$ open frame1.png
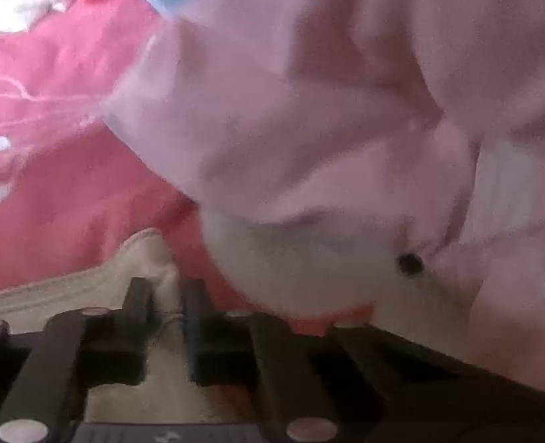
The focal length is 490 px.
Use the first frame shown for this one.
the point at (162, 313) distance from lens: 5.4 inches
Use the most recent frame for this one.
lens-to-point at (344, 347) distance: 3.6 inches
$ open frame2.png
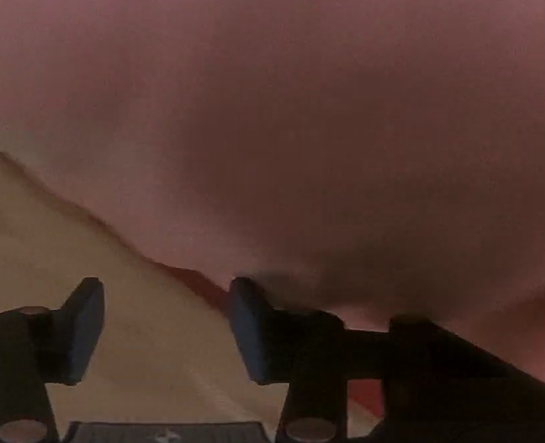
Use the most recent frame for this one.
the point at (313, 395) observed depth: 2.9 inches
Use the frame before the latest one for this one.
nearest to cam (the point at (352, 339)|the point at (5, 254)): the point at (352, 339)
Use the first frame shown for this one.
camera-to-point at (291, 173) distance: 7.2 inches
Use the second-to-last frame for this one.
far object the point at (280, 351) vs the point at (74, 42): the point at (74, 42)
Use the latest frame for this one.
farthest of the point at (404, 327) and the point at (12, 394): the point at (404, 327)
